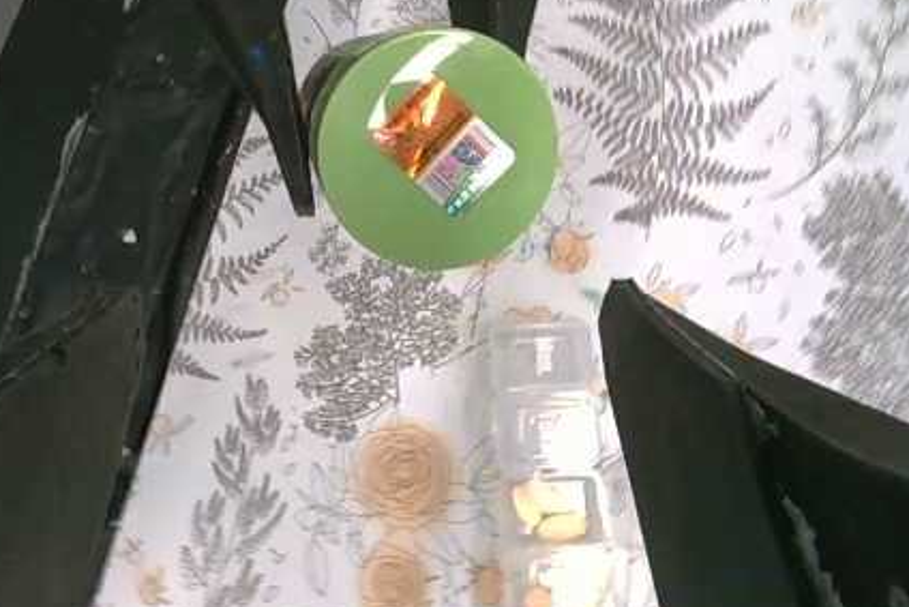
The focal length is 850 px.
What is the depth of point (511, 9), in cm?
21.0
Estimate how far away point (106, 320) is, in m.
0.130
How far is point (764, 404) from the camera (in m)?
0.092
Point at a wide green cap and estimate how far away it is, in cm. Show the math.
Pixel: (386, 211)
Opposite edges: (427, 30), (444, 269)
Size in pixels = sqrt((444 - 427)**2 + (269 - 30)**2) = 240 px
Actual size ~ 4.8 cm
Distance from the camera = focal length * actual size / size in pixels = 850 * 4.8 / 240 = 17.0 cm
